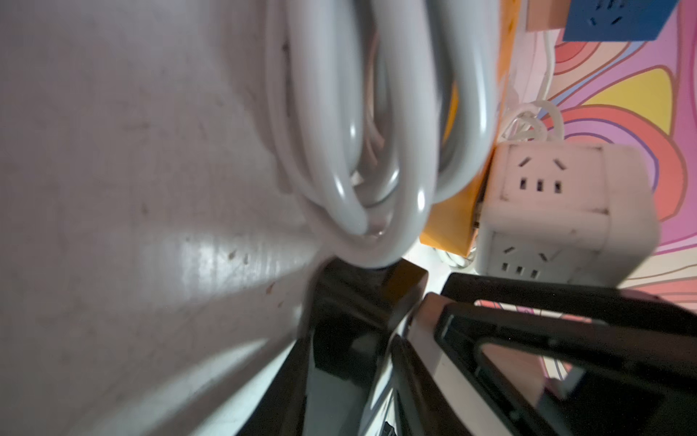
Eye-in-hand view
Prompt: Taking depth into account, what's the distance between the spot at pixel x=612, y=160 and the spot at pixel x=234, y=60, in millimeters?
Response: 151 mm

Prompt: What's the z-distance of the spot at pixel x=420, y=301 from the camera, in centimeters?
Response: 11.5 cm

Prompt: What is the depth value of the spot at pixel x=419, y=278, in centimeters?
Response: 10.7 cm

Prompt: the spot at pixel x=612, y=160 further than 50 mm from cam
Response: Yes

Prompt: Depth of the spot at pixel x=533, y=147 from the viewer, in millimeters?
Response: 119 mm

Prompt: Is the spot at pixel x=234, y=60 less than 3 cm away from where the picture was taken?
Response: No

